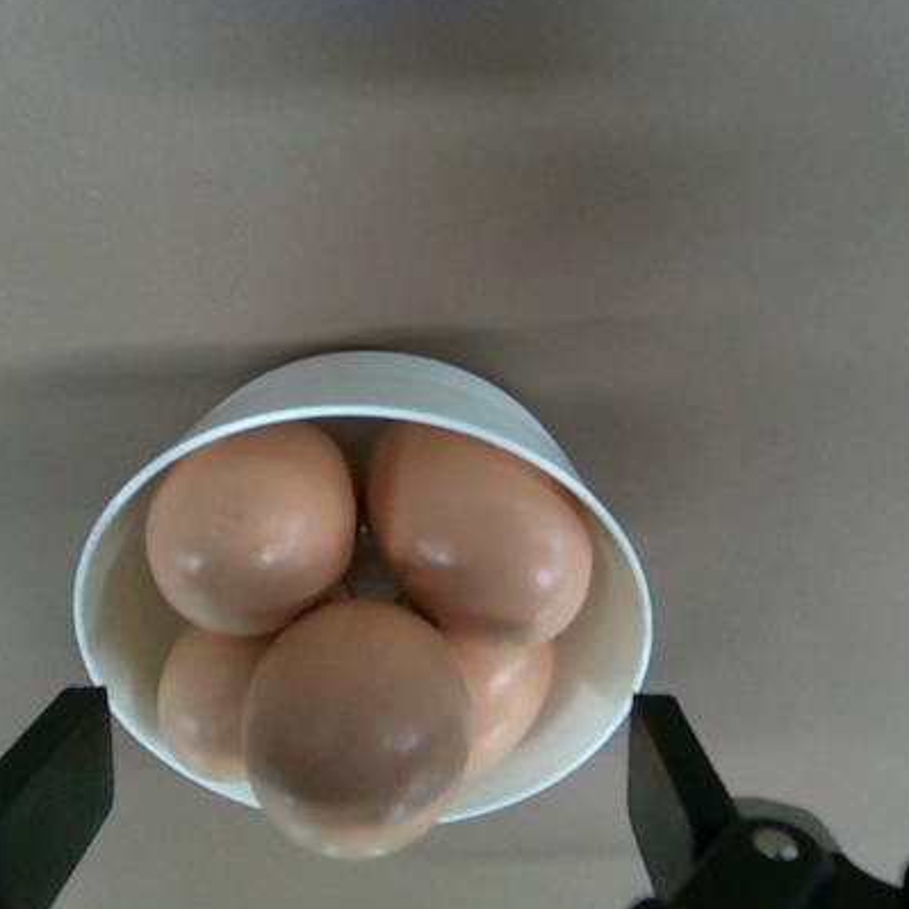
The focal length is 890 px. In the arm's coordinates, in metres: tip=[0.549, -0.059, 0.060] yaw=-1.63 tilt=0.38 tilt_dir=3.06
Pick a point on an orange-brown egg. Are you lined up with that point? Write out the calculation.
Orange-brown egg: at (356, 716)
Going straight down, the gripper lands at: (378, 711)
Offset right in the image ≈ -0.004 m
Offset up in the image ≈ 0.009 m
Image right, in the arm's axes = (cos(yaw), sin(yaw)) = (cos(-1.63), sin(-1.63)) = (-0.059, -0.998)
Image up, in the arm's axes = (-sin(yaw), cos(yaw)) = (0.998, -0.059)
Move = offset right · image right + offset up · image up = -0.004 · (-0.059, -0.998) + 0.009 · (0.998, -0.059) = (0.009, 0.003) m
Goal = tip + move = (0.549, -0.059) + (0.009, 0.003) = (0.558, -0.056) m
Distance to move = √(0.009² + 0.003²) = 0.009 m
Lined up (within 0.02 m)? 0.009 < 0.02, so yes
